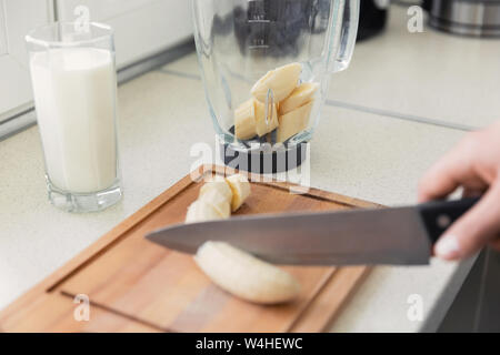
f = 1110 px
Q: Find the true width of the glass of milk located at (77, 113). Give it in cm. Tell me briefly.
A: Close to 6.4 cm.
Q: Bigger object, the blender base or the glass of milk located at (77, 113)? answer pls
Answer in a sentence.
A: The bigger one is the glass of milk.
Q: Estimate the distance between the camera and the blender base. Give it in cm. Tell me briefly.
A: About 101.5 cm.
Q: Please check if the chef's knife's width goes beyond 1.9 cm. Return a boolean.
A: true
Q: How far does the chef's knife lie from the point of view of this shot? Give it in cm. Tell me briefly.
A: Depth: 82.2 cm.
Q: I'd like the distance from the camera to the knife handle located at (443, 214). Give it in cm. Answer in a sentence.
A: Its depth is about 80.0 cm.
